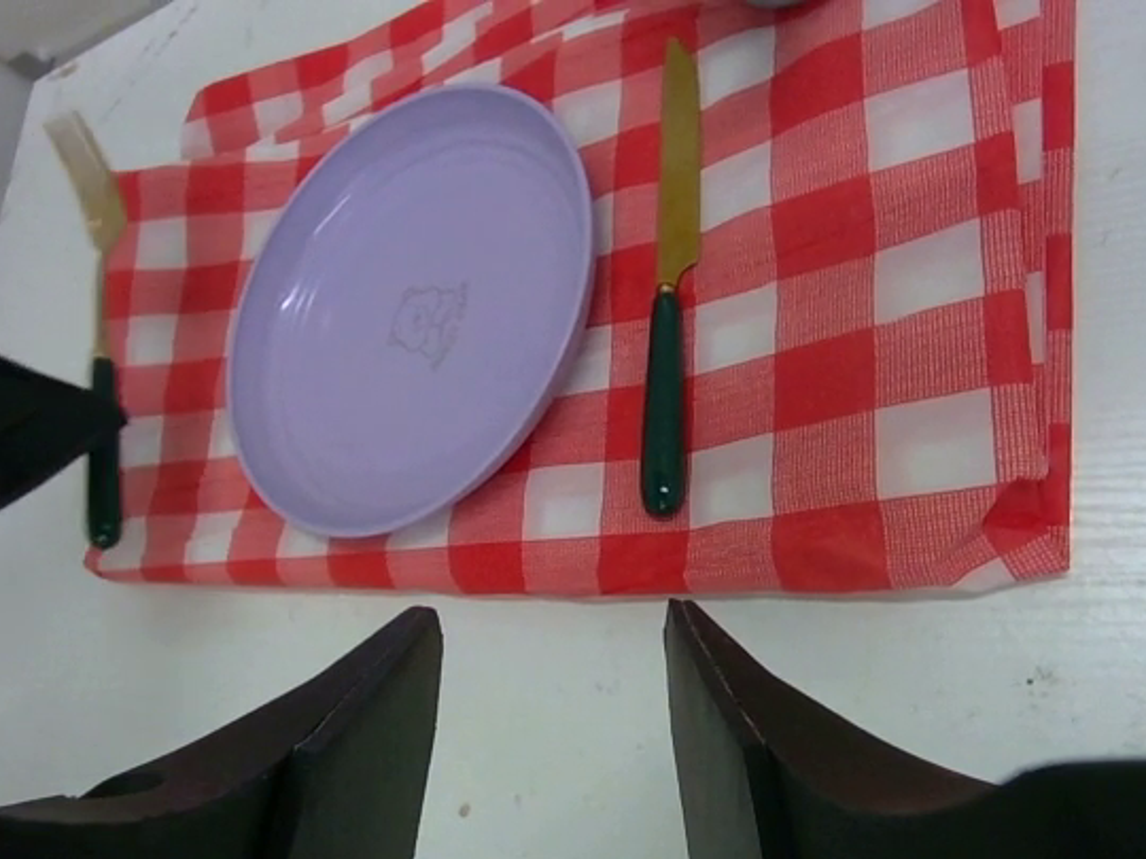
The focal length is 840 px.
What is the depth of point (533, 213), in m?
0.34
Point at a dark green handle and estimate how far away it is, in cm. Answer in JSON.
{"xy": [665, 404], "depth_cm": 28.2}
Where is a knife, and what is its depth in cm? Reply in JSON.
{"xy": [678, 185], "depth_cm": 30.8}
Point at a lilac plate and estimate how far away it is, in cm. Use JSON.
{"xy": [410, 323], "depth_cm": 36.5}
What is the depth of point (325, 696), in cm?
10.0
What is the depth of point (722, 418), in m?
0.27
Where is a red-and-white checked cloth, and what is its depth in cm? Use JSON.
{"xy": [881, 287], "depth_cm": 25.5}
